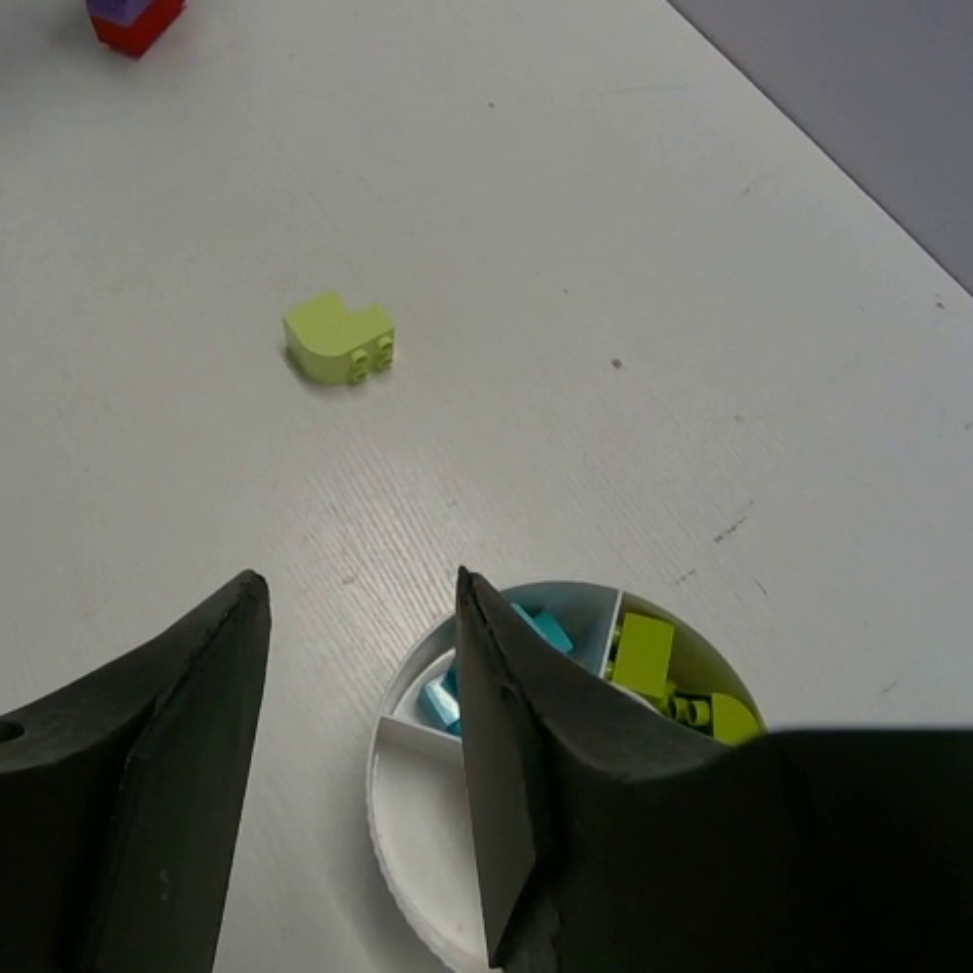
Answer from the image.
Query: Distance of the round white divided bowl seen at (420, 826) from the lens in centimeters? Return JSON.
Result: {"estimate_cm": 34.2}
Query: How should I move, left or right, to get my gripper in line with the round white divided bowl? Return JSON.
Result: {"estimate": "right"}
